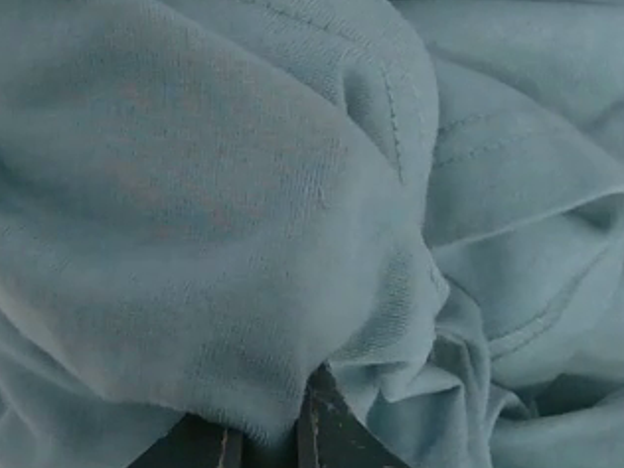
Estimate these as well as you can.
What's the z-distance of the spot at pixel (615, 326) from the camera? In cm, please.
19.1 centimetres
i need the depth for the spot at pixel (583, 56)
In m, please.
0.163 metres
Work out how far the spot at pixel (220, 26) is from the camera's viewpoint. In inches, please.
4.8 inches
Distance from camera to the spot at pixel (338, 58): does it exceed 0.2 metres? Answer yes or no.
no
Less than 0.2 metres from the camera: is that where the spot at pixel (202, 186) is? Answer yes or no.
yes
